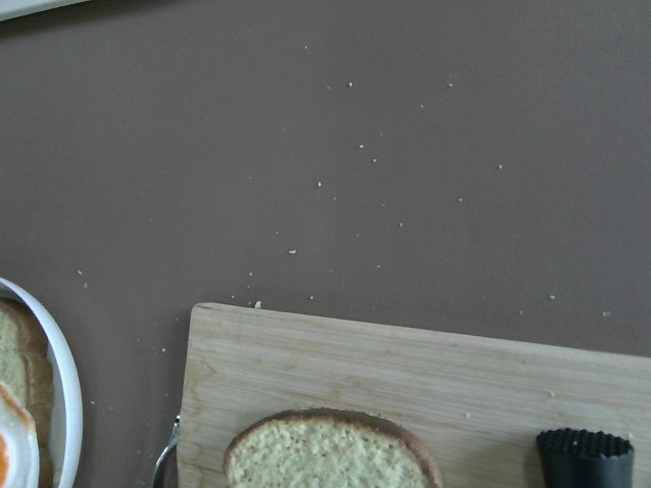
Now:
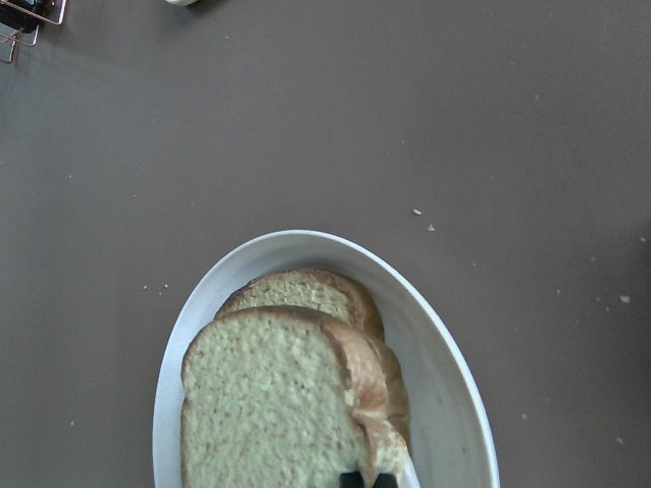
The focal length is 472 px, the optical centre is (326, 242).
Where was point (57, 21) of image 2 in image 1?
out of view
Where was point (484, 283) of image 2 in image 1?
[106, 326]
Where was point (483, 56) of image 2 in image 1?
[131, 181]
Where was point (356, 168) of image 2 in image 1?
[50, 229]
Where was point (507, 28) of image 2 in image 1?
[146, 168]
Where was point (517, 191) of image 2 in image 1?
[132, 274]
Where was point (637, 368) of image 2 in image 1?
[162, 386]
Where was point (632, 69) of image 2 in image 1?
[192, 221]
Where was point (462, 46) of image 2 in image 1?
[122, 168]
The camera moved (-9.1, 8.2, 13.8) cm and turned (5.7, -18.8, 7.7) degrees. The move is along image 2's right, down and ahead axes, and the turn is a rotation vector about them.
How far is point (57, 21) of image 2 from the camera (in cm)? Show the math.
In image 1: out of view, so can't triangulate
Estimated depth: about 55.3 cm
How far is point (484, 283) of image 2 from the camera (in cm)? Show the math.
In image 1: (106, 326)
Lens distortion: small
With the camera's turn undone = (106, 326) rotated by (-5.7, 18.8, -7.7) degrees = (287, 383)
Parallax in x = 287 - 484 = -197 px
Pixels from centre = 287 - 326 = -39 px
Depth = (focal length * move right - pixels from centre * move ahead) / parallax = (472 * (-9.1) - (-39) * 13.8) / (-197) = (-4295.2 - (-538.2)) / (-197) = -3757 / (-197) = 19.1 cm
